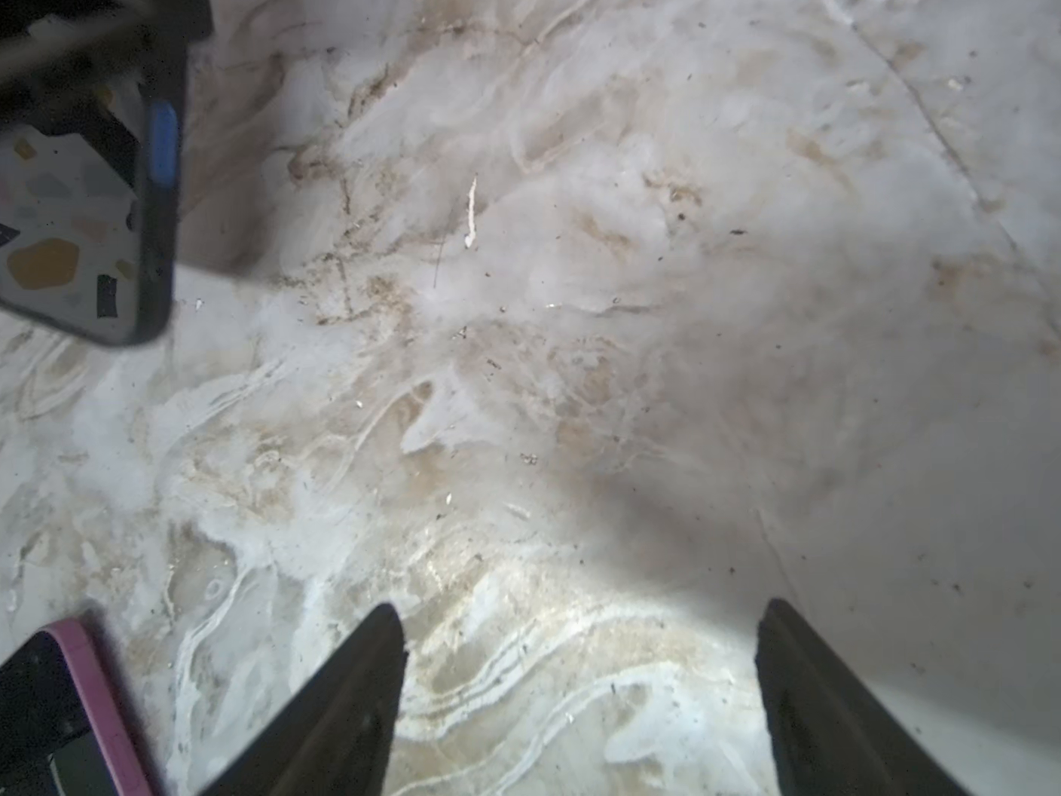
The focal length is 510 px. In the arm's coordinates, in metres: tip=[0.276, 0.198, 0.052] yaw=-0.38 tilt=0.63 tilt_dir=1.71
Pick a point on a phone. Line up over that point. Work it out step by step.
Phone: at (47, 728)
Going straight down, the gripper lands at: (628, 561)
Error right in the image: about -0.214 m
Error up in the image: about -0.074 m
Image right, in the arm's axes = (cos(yaw), sin(yaw)) = (cos(-0.38), sin(-0.38)) = (0.929, -0.371)
Image up, in the arm's axes = (-sin(yaw), cos(yaw)) = (0.371, 0.929)
Move = error right * image right + error up * image up = -0.214 * (0.929, -0.371) + (-0.074) * (0.371, 0.929) = (-0.226, 0.011) m
Target = tip + move = (0.276, 0.198) + (-0.226, 0.011) = (0.050, 0.209) m
Length of the move = sqrt((-0.226)^2 + 0.011^2) = 0.226 m
Lined up already (within 0.02 m)? 0.226 >= 0.02, so no
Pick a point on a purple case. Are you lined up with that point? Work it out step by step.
Purple case: at (67, 631)
Going straight down, the gripper lands at: (628, 561)
Error right in the image: about -0.206 m
Error up in the image: about -0.041 m
Image right, in the arm's axes = (cos(yaw), sin(yaw)) = (cos(-0.38), sin(-0.38)) = (0.929, -0.371)
Image up, in the arm's axes = (-sin(yaw), cos(yaw)) = (0.371, 0.929)
Move = error right * image right + error up * image up = -0.206 * (0.929, -0.371) + (-0.041) * (0.371, 0.929) = (-0.207, 0.038) m
Target = tip + move = (0.276, 0.198) + (-0.207, 0.038) = (0.069, 0.236) m
Length of the move = sqrt((-0.207)^2 + 0.038^2) = 0.210 m
Lined up (within 0.02 m)? 0.210 >= 0.02, so no
